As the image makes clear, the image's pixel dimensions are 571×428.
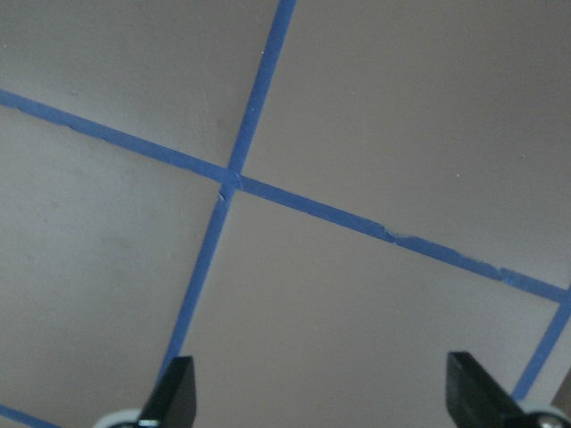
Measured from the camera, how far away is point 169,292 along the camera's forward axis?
0.295 meters

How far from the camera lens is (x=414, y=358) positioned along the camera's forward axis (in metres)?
0.289

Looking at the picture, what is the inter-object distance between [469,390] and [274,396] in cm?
20.6

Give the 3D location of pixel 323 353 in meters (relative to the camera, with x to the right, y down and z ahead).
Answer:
(0.026, 0.099, 0.295)

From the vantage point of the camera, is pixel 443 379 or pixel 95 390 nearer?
pixel 443 379

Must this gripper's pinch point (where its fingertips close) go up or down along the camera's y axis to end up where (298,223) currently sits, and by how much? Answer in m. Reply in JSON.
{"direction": "up", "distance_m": 0.051}

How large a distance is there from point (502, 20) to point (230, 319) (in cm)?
25.7

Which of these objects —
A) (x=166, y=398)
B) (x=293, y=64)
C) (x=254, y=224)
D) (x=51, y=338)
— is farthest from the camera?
(x=51, y=338)

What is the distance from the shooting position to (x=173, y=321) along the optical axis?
0.299 metres

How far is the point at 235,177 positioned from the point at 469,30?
0.550ft

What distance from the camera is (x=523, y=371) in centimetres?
28.5

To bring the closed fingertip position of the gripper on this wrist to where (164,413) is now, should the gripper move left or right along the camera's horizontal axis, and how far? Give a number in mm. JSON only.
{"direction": "left", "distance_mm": 45}

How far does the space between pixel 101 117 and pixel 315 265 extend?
0.173m

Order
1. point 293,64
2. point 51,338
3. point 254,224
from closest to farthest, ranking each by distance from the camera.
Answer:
point 293,64 < point 254,224 < point 51,338

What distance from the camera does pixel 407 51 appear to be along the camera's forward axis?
0.819 ft

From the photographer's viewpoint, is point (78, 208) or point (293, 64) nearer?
point (293, 64)

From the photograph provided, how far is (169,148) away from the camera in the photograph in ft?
0.897

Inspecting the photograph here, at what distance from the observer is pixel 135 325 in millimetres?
302

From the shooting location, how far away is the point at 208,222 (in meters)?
0.282

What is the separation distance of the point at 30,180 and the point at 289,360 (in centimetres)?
22.1

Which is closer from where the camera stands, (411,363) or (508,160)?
(508,160)

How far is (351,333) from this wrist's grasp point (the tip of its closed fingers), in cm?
13.6

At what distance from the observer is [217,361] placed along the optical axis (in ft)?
0.993

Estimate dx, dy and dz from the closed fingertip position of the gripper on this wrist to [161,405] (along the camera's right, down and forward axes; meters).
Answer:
(-0.046, -0.005, -0.047)

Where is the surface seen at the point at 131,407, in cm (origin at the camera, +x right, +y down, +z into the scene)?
(-11.9, 14.8, 31.7)

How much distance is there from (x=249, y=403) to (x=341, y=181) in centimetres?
17.8

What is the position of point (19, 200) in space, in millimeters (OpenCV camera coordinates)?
(-188, -10, 290)
